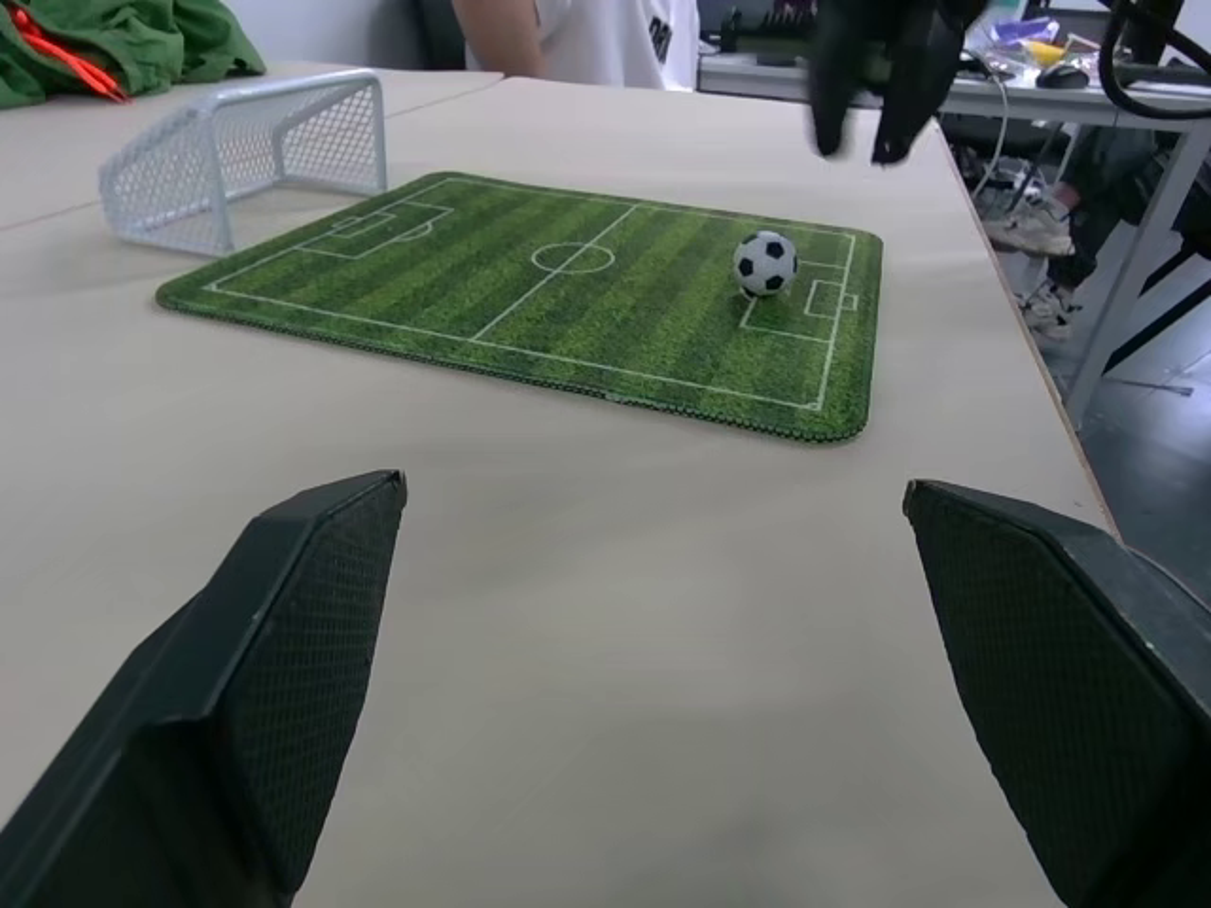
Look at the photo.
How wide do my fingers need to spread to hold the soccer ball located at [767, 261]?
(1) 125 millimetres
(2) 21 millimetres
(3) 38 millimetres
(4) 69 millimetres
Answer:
(2)
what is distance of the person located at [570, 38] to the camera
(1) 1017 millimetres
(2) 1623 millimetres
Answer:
(1)
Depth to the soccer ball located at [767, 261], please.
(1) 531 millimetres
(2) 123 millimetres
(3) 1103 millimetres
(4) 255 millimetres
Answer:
(4)
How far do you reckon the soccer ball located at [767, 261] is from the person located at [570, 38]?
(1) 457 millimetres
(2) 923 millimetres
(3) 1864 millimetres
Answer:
(2)
